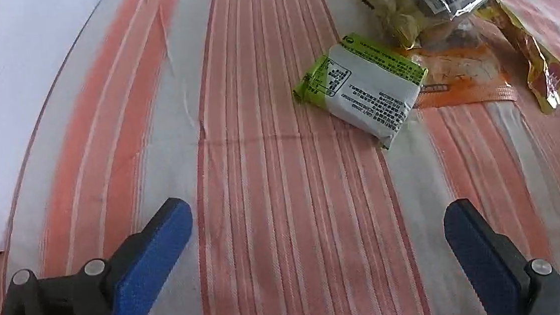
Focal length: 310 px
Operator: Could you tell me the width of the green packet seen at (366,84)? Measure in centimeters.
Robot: About 5.2cm.
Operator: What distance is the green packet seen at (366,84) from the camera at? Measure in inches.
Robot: About 5.8in.
